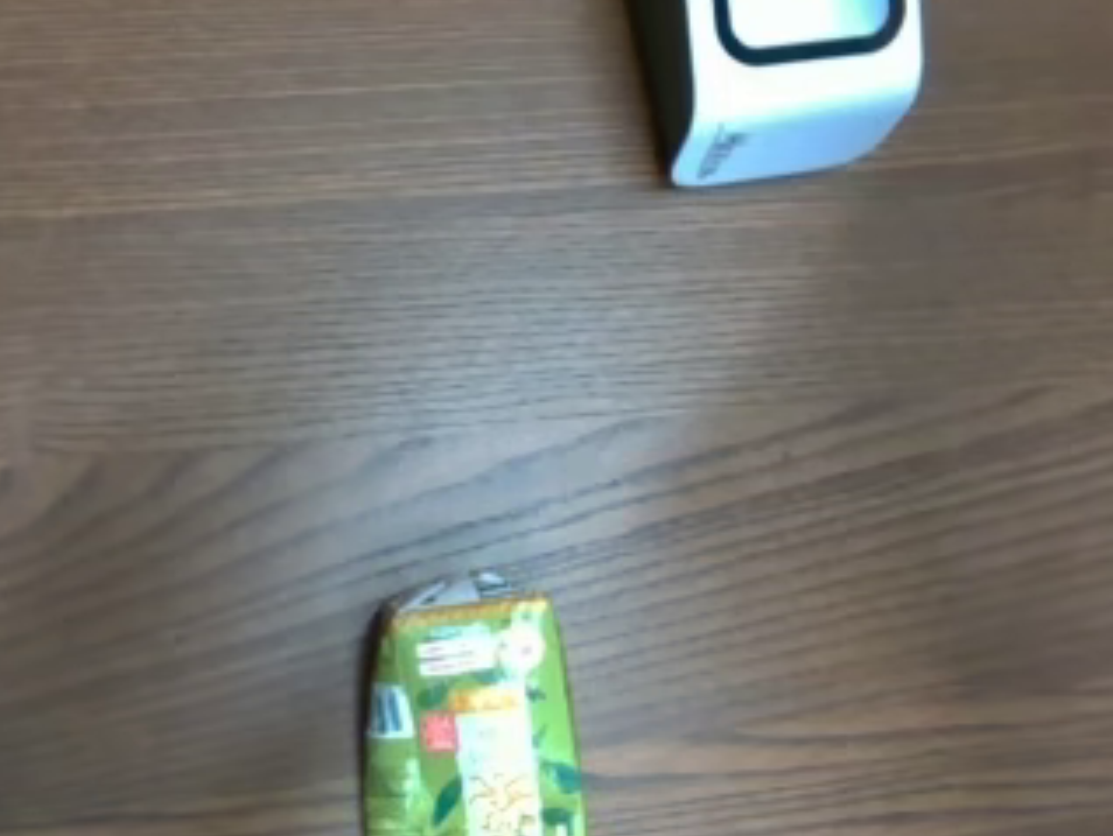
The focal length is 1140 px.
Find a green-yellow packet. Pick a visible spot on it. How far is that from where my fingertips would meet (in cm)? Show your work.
Where the fingertips would meet: at (508, 815), depth ≈ 9.5 cm
Green-yellow packet: at (477, 816), depth ≈ 37.1 cm
Ahead = object depth - fingertip depth = 37.1 - 9.5 = 27.6 cm
Right of the fingertips ≈ -1.3 cm
Down from the fingertips ≈ 9.8 cm
Total distance = sqrt(ahead^2 + right^2 + down^2) = sqrt(27.6^2 + (-1.3)^2 + 9.8^2) = 29.3 cm
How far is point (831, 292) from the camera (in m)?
0.457
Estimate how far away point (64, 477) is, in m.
0.398
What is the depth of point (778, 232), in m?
0.457
